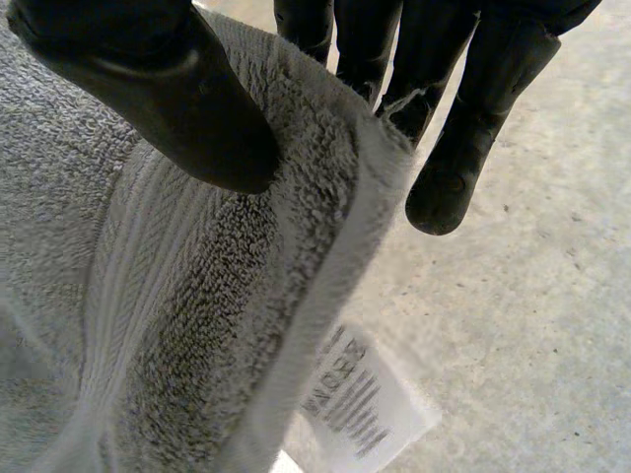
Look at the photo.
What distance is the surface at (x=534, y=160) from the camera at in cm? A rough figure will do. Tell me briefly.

It's 66 cm away.

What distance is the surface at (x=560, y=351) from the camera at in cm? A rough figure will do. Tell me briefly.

It's 63 cm away.

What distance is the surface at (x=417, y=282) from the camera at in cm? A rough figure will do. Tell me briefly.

It's 69 cm away.

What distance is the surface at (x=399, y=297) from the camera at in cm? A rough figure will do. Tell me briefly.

It's 69 cm away.

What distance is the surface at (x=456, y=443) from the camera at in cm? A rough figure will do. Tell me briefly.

It's 66 cm away.

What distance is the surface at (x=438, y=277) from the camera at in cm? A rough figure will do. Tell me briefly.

It's 68 cm away.

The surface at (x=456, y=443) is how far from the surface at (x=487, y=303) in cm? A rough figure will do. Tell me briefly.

Roughly 25 cm in a straight line.

